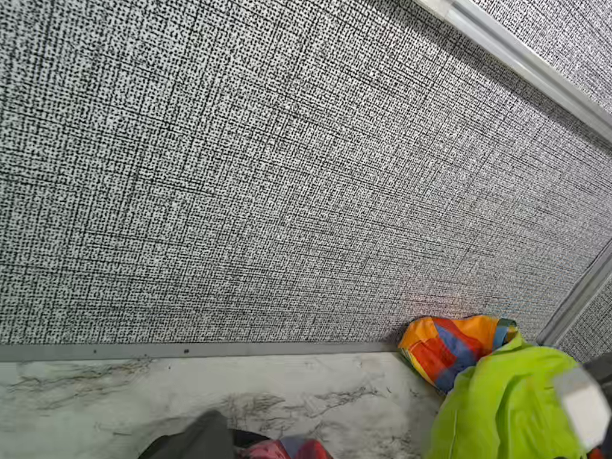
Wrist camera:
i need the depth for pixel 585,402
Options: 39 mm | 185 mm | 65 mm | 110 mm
185 mm
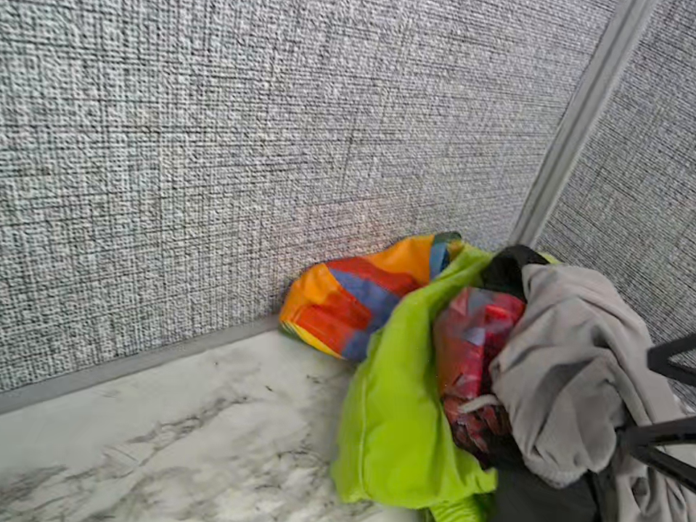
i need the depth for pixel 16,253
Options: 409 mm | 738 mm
409 mm
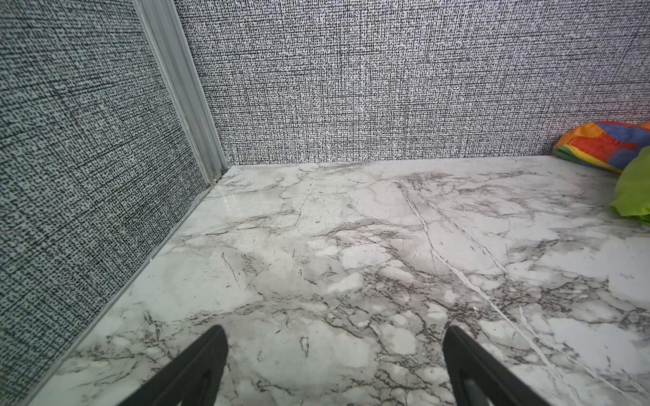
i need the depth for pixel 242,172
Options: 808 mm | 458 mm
458 mm
